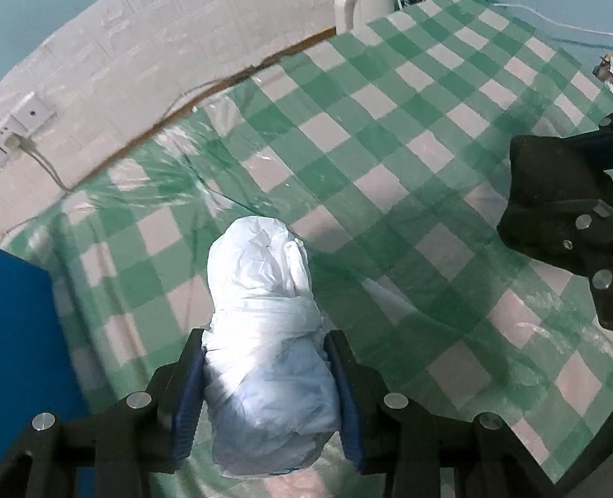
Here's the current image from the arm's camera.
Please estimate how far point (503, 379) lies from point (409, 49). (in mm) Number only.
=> 312
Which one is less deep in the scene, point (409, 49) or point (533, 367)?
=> point (533, 367)
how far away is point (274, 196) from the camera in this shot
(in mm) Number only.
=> 246
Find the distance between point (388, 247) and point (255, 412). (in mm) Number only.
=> 164
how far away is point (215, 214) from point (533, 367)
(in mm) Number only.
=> 251
